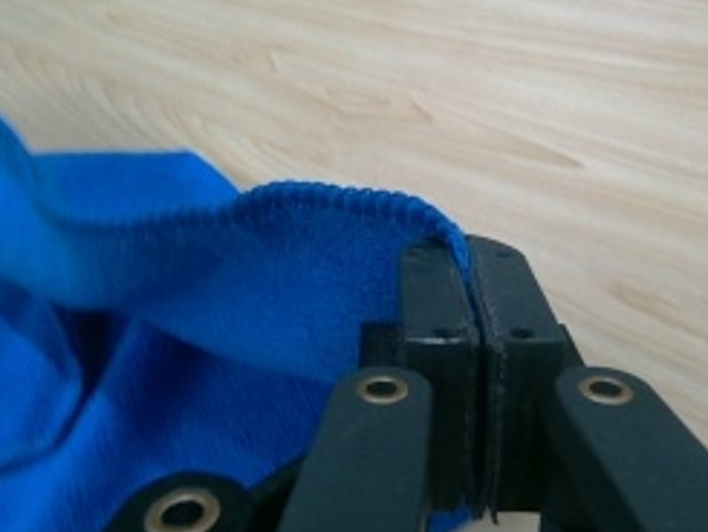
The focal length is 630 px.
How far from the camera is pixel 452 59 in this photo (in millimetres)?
313

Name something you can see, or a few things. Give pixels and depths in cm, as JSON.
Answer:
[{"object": "cloth", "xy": [122, 336], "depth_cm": 22.0}]

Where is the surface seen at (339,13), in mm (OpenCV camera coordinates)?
(-8, -148, 365)

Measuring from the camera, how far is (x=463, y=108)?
0.29 m

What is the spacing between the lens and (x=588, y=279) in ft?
0.69

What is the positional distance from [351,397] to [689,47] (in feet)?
0.97

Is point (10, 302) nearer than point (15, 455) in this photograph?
No

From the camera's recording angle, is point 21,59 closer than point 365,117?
No

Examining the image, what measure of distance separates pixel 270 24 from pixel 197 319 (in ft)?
0.81

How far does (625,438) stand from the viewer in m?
0.06

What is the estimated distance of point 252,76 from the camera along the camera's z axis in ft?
1.10

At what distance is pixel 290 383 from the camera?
202mm

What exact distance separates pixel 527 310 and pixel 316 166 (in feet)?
0.67

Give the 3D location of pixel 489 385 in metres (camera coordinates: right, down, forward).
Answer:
(0.017, 0.015, 0.078)

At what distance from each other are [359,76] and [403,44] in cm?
3.5

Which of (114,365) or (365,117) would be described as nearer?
(114,365)

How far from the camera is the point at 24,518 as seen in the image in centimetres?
18.6

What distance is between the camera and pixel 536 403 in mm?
76
